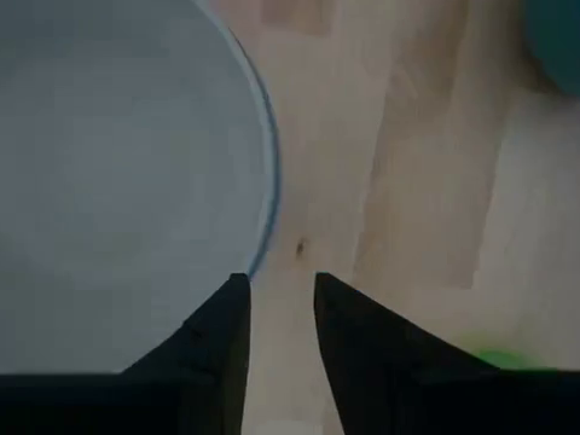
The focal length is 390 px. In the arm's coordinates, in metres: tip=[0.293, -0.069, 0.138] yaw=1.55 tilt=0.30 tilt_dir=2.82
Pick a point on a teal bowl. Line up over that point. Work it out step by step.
Teal bowl: pixel (579, 29)
Where the gripper would land: (247, 236)
Error right in the image: about 0.162 m
Error up in the image: about 0.108 m
Image right, in the arm's axes = (cos(yaw), sin(yaw)) = (cos(1.55), sin(1.55)) = (0.021, 1.000)
Image up, in the arm's axes = (-sin(yaw), cos(yaw)) = (-1.000, 0.021)
Move = error right * image right + error up * image up = 0.162 * (0.021, 1.000) + 0.108 * (-1.000, 0.021) = (-0.105, 0.164) m
Target = tip + move = (0.293, -0.069) + (-0.105, 0.164) = (0.188, 0.095) m
Length of the move = sqrt((-0.105)^2 + 0.164^2) = 0.195 m
Lined up to begin with (within 0.02 m)? 0.195 >= 0.02, so no
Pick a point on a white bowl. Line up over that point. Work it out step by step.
White bowl: pixel (69, 155)
Where the gripper would land: (247, 236)
Error right in the image: about -0.091 m
Error up in the image: about 0.047 m
Image right, in the arm's axes = (cos(yaw), sin(yaw)) = (cos(1.55), sin(1.55)) = (0.021, 1.000)
Image up, in the arm's axes = (-sin(yaw), cos(yaw)) = (-1.000, 0.021)
Move = error right * image right + error up * image up = -0.091 * (0.021, 1.000) + 0.047 * (-1.000, 0.021) = (-0.049, -0.090) m
Target = tip + move = (0.293, -0.069) + (-0.049, -0.090) = (0.244, -0.159) m
Length of the move = sqrt((-0.049)^2 + (-0.090)^2) = 0.102 m
Lined up to begin with (within 0.02 m)? 0.102 >= 0.02, so no
